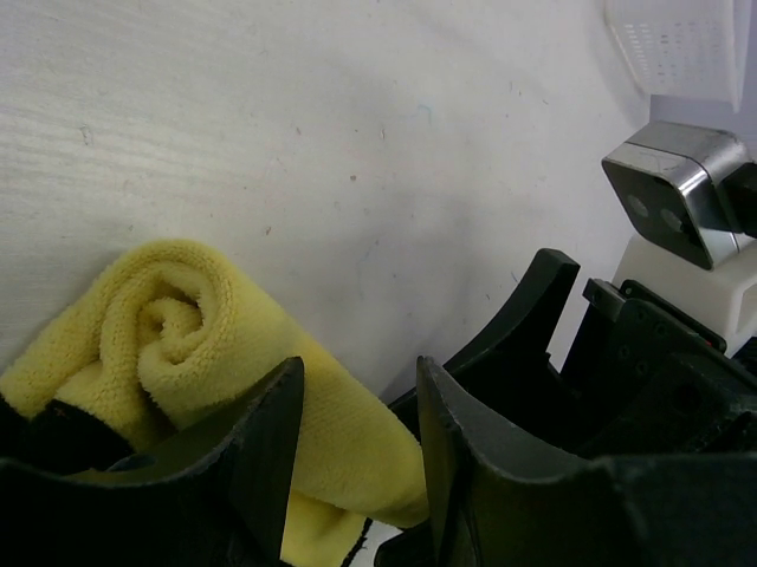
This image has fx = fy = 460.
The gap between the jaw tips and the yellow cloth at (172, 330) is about 5.8 centimetres.
